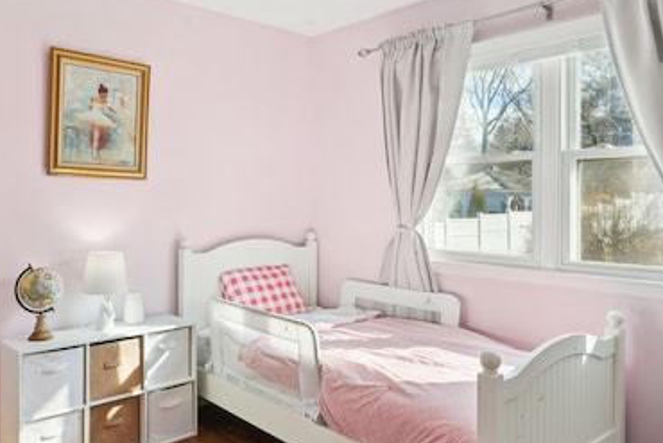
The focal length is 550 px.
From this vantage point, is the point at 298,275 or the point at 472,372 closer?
the point at 472,372

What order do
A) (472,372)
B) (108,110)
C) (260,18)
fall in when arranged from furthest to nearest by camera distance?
(260,18) > (108,110) > (472,372)

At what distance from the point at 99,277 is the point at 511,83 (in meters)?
2.32

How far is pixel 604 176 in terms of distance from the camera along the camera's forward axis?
2622 millimetres

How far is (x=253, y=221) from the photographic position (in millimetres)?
3566

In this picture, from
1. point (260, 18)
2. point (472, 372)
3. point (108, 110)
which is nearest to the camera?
point (472, 372)

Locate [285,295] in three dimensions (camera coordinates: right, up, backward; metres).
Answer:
(-0.30, -0.46, -3.45)

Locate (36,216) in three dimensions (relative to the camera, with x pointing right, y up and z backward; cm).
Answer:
(-147, 3, -260)

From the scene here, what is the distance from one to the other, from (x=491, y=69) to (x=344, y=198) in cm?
124

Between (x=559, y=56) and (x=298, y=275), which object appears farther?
(x=298, y=275)

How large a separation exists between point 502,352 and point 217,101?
2.14 m

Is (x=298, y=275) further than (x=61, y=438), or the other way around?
(x=298, y=275)

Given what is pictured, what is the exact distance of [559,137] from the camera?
2.72 metres

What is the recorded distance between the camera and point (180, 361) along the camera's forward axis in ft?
9.45

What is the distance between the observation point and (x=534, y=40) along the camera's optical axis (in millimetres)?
2722

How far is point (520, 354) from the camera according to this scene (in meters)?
2.62

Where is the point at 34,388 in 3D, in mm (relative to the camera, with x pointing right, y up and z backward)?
(-1314, -735, -2344)

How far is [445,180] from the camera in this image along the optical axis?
3.23m

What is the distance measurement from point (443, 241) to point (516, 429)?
152 centimetres

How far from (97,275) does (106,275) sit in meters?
0.04

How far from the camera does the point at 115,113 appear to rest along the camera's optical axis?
284 centimetres

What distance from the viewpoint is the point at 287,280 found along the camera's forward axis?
139 inches

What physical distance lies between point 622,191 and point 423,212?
38.8 inches
